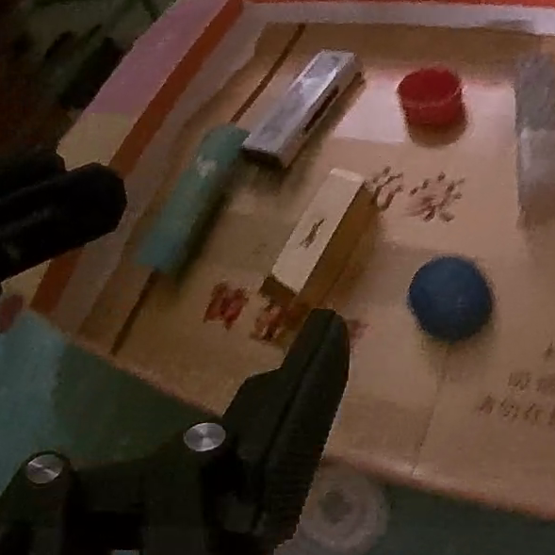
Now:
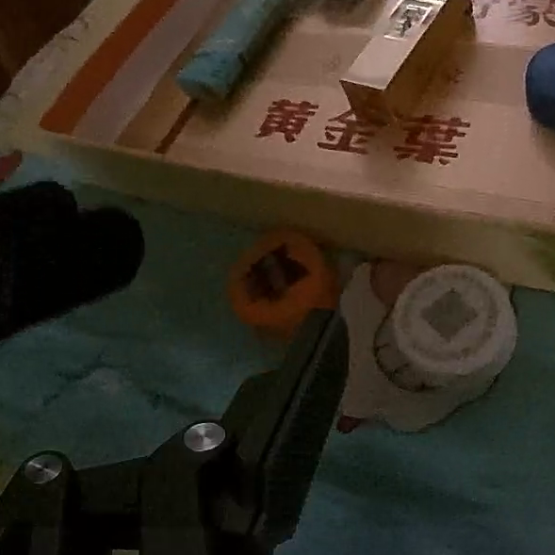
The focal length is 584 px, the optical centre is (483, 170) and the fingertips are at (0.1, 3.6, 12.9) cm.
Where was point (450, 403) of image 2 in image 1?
out of view
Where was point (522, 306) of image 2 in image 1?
[394, 497]
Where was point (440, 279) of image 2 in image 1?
[329, 477]
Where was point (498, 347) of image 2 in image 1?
[368, 533]
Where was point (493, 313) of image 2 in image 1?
[364, 510]
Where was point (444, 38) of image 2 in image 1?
[349, 237]
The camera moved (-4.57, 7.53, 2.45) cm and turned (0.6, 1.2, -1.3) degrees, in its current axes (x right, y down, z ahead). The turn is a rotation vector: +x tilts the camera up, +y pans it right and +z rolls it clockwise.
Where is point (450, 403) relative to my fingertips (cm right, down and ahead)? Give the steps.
Match in image 1: out of view, so can't triangulate
Depth by eye ≈ 13.2 cm
Right of the camera ≈ -0.8 cm
Down from the camera ≈ 5.6 cm
Offset = (right, down, depth) − fingertips = (-0.8, 5.6, 13.2) − (0.1, 3.6, 12.9) = (-0.9, 2.0, 0.3) cm
Between the fingers? no
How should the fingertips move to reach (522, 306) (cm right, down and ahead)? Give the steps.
Match in image 1: (394, 497)
Lens distortion: too large to triangulate
Depth by eye ≈ 14.6 cm
Right of the camera = (x − centre x) × depth / focal length = (522 − 483) × 14.6 / 584 = 1.0 cm
Down from the camera = (y − centre y) × depth / focal length = (306 − 170) × 14.6 / 584 = 3.4 cm
Offset = (right, down, depth) − fingertips = (1.0, 3.4, 14.6) − (0.1, 3.6, 12.9) = (0.9, -0.2, 1.7) cm
Between the fingers? no
